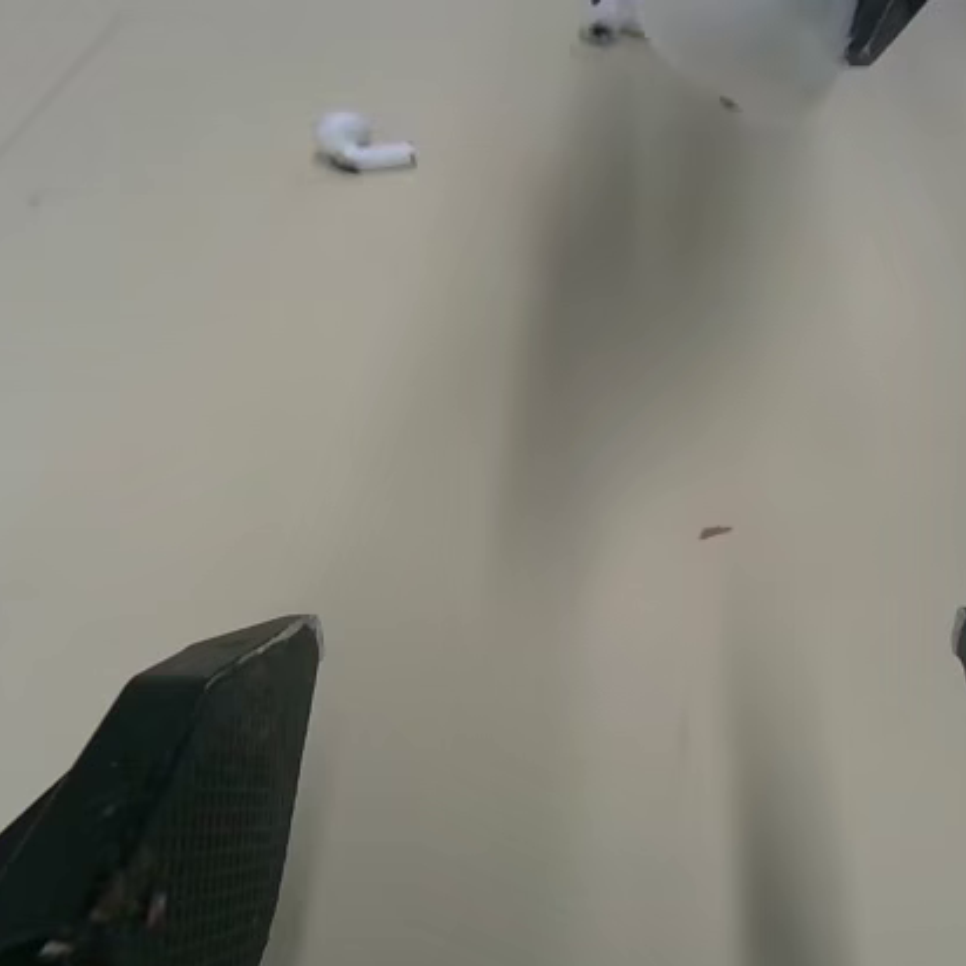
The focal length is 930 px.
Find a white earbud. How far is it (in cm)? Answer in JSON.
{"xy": [343, 134], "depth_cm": 27.9}
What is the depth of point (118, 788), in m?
0.064
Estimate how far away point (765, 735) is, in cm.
16.9
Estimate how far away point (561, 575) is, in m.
0.191
